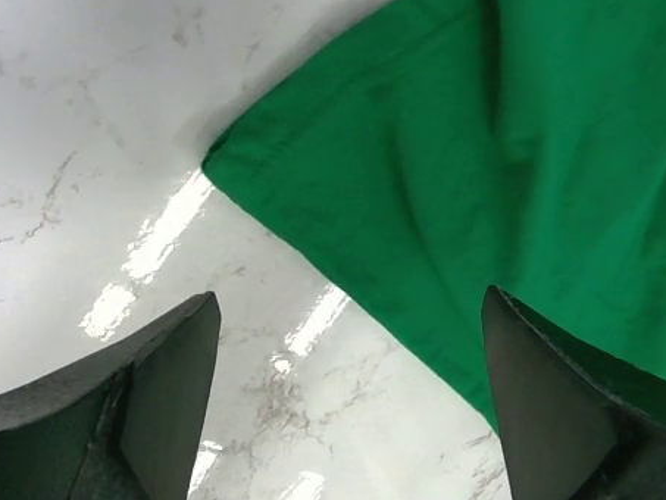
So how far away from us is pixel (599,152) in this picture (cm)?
24.0
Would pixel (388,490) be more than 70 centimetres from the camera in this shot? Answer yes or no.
no
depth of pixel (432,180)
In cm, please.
21.5
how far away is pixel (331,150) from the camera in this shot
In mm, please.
194
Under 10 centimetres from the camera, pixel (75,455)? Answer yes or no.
yes
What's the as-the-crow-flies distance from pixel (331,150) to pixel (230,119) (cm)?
3.6
